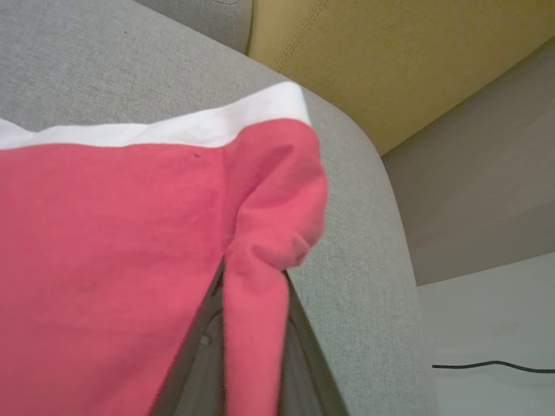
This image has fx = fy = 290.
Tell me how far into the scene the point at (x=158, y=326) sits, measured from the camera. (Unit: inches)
5.1 inches
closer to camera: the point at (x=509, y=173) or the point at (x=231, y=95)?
the point at (x=231, y=95)
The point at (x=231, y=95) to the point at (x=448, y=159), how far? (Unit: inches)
15.3 inches
